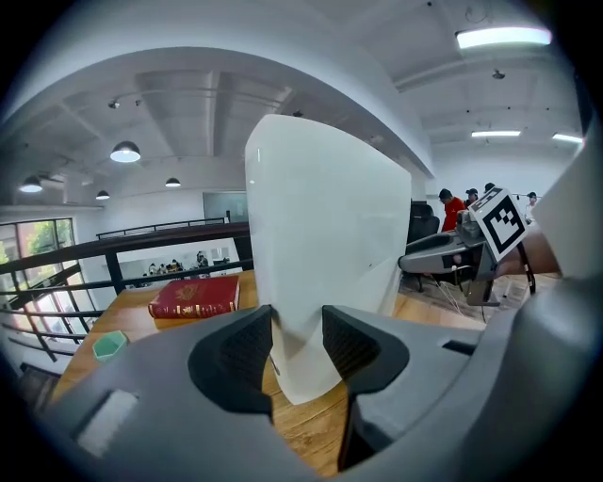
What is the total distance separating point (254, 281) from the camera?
567mm

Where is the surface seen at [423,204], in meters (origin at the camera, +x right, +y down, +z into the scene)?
(1.527, -0.412, 1.396)

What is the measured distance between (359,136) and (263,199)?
16.831ft

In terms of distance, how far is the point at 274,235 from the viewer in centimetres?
10.0

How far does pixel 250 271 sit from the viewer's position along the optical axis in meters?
0.664

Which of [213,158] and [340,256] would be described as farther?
[213,158]

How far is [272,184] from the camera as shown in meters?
0.096

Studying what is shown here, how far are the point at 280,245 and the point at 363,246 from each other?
3.47 inches

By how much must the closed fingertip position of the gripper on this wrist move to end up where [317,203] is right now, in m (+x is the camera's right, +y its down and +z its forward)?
(0.006, -0.081, 0.000)

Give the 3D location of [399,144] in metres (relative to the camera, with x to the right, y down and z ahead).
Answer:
(1.621, -1.530, 1.780)

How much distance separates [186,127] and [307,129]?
5004 mm

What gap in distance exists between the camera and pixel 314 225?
0.365ft

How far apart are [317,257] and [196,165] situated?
6.612 m

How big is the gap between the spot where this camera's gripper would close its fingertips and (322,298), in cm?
1.9

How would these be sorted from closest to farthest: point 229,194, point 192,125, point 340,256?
1. point 340,256
2. point 192,125
3. point 229,194

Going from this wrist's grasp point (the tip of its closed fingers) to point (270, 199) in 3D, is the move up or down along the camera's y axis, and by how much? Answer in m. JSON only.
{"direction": "up", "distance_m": 0.081}

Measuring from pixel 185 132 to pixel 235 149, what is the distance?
6.496 feet

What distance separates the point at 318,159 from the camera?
106 millimetres

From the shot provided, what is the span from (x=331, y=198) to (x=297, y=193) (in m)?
0.031

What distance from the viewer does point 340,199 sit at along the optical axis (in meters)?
0.119

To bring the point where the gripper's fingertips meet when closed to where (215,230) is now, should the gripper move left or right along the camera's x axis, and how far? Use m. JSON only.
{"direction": "left", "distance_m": 0.452}

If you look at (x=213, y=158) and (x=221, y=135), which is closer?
(x=221, y=135)

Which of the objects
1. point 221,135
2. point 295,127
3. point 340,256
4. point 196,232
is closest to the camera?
point 295,127

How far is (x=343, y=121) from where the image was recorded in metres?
3.035

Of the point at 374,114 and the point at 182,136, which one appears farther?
the point at 182,136

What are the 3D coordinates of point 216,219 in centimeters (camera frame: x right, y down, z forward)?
(-372.1, -81.8, 578.4)

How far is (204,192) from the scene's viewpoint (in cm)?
518.0
